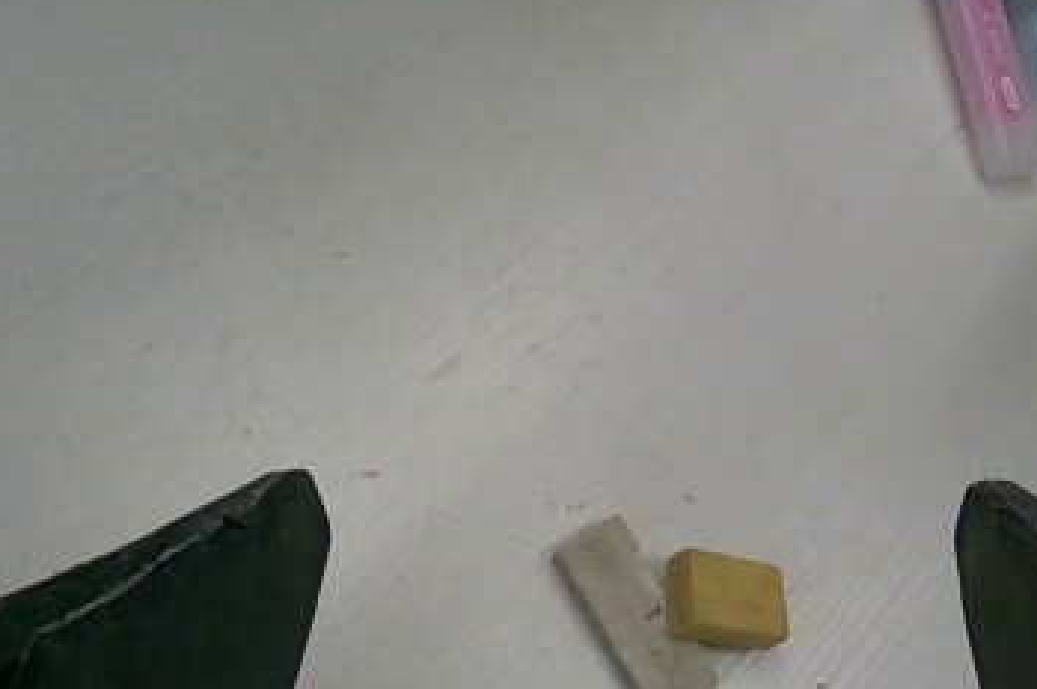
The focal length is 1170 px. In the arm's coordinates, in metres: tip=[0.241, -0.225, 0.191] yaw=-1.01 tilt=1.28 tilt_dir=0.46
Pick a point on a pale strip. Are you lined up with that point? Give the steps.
Pale strip: at (628, 613)
Spot straight below the gripper: (460, 674)
Offset right in the picture ≈ 0.043 m
Offset up in the picture ≈ 0.017 m
Picture right, in the arm's axes = (cos(yaw), sin(yaw)) = (cos(-1.01), sin(-1.01)) = (0.532, -0.847)
Picture up, in the arm's axes = (-sin(yaw), cos(yaw)) = (0.847, 0.532)
Move = offset right × picture right + offset up × picture up = 0.043 × (0.532, -0.847) + 0.017 × (0.847, 0.532) = (0.037, -0.027) m
New position = tip + move = (0.241, -0.225) + (0.037, -0.027) = (0.278, -0.252) m
Distance to move = √(0.037² + (-0.027)²) = 0.046 m
Lined up (within 0.02 m)? 0.046 ≥ 0.02, so no
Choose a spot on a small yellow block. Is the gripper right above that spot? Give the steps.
Small yellow block: at (720, 601)
Spot straight below the gripper: (460, 674)
Offset right in the picture ≈ 0.064 m
Offset up in the picture ≈ 0.020 m
Picture right, in the arm's axes = (cos(yaw), sin(yaw)) = (cos(-1.01), sin(-1.01)) = (0.532, -0.847)
Picture up, in the arm's axes = (-sin(yaw), cos(yaw)) = (0.847, 0.532)
Move = offset right × picture right + offset up × picture up = 0.064 × (0.532, -0.847) + 0.020 × (0.847, 0.532) = (0.051, -0.044) m
New position = tip + move = (0.241, -0.225) + (0.051, -0.044) = (0.292, -0.269) m
Distance to move = √(0.051² + (-0.044)²) = 0.067 m
Lined up (within 0.02 m)? 0.067 ≥ 0.02, so no
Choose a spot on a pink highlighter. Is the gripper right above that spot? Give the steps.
Pink highlighter: at (973, 31)
Spot straight below the gripper: (460, 674)
Offset right in the picture ≈ 0.160 m
Offset up in the picture ≈ 0.223 m
Picture right, in the arm's axes = (cos(yaw), sin(yaw)) = (cos(-1.01), sin(-1.01)) = (0.532, -0.847)
Picture up, in the arm's axes = (-sin(yaw), cos(yaw)) = (0.847, 0.532)
Move = offset right × picture right + offset up × picture up = 0.160 × (0.532, -0.847) + 0.223 × (0.847, 0.532) = (0.274, -0.017) m
New position = tip + move = (0.241, -0.225) + (0.274, -0.017) = (0.515, -0.242) m
Distance to move = √(0.274² + (-0.017)²) = 0.275 m
Lined up (within 0.02 m)? 0.275 ≥ 0.02, so no
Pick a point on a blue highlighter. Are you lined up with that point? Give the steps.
Blue highlighter: at (1035, 66)
Spot straight below the gripper: (460, 674)
Offset right in the picture ≈ 0.187 m
Offset up in the picture ≈ 0.218 m
Picture right, in the arm's axes = (cos(yaw), sin(yaw)) = (cos(-1.01), sin(-1.01)) = (0.532, -0.847)
Picture up, in the arm's axes = (-sin(yaw), cos(yaw)) = (0.847, 0.532)
Move = offset right × picture right + offset up × picture up = 0.187 × (0.532, -0.847) + 0.218 × (0.847, 0.532) = (0.284, -0.042) m
New position = tip + move = (0.241, -0.225) + (0.284, -0.042) = (0.525, -0.267) m
Distance to move = √(0.284² + (-0.042)²) = 0.287 m
Lined up (within 0.02 m)? 0.287 ≥ 0.02, so no
